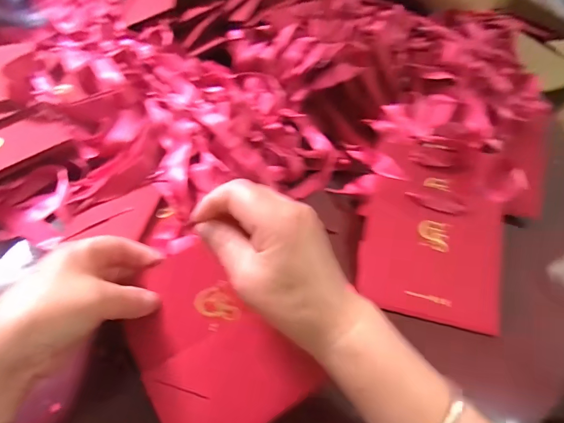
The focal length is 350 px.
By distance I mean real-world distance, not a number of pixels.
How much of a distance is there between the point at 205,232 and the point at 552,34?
180.2 cm

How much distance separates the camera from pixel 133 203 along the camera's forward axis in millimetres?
353

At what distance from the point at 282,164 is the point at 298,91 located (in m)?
0.13

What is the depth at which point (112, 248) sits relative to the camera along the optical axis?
0.26m

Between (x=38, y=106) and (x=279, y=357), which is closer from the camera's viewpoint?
(x=279, y=357)

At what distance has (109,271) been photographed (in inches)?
10.57

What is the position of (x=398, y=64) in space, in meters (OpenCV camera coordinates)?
(0.166, -0.212, 0.521)

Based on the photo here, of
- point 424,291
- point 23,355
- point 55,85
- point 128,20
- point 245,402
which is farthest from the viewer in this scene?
point 128,20

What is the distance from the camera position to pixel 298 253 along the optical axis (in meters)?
0.21

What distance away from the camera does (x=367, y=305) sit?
0.23 meters

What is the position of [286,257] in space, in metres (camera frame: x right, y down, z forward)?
(0.002, 0.026, 0.205)

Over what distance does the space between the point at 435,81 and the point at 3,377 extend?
56.4 centimetres

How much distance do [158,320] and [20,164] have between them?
0.724ft

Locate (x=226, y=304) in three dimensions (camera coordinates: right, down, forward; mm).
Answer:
(-44, 73, 277)

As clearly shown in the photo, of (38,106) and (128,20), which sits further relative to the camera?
(128,20)

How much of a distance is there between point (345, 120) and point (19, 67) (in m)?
0.41

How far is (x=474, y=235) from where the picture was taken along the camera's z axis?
0.39m

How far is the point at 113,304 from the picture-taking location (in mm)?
230

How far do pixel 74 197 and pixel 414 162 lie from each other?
1.217 feet

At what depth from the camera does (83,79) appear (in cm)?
40.5

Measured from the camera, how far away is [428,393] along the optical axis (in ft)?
0.68

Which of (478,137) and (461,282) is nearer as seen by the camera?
(461,282)

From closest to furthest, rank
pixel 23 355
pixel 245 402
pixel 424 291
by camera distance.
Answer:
pixel 23 355, pixel 245 402, pixel 424 291
